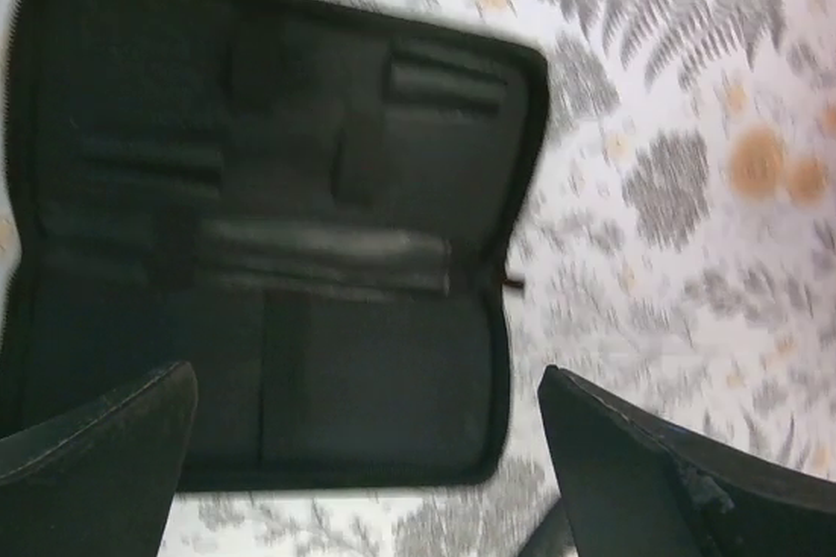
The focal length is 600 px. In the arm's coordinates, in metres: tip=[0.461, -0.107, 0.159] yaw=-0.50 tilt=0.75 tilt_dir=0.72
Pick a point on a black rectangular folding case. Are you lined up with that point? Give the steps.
Black rectangular folding case: at (269, 185)
Spot straight below the gripper: (285, 301)
Error right in the image ≈ -0.006 m
Error up in the image ≈ 0.050 m
Image right, in the arm's axes = (cos(yaw), sin(yaw)) = (cos(-0.50), sin(-0.50)) = (0.878, -0.479)
Image up, in the arm's axes = (-sin(yaw), cos(yaw)) = (0.479, 0.878)
Move = error right · image right + error up · image up = -0.006 · (0.878, -0.479) + 0.050 · (0.479, 0.878) = (0.019, 0.047) m
Target = tip + move = (0.461, -0.107) + (0.019, 0.047) = (0.480, -0.060) m
Length of the move = √(0.019² + 0.047²) = 0.051 m
Lined up (within 0.02 m)? 0.051 ≥ 0.02, so no
